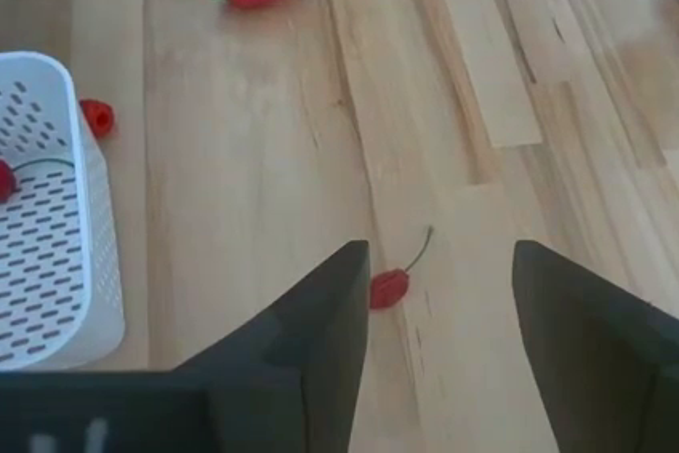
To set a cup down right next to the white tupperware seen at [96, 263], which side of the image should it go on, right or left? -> left
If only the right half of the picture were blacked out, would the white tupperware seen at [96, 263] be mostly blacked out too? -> no
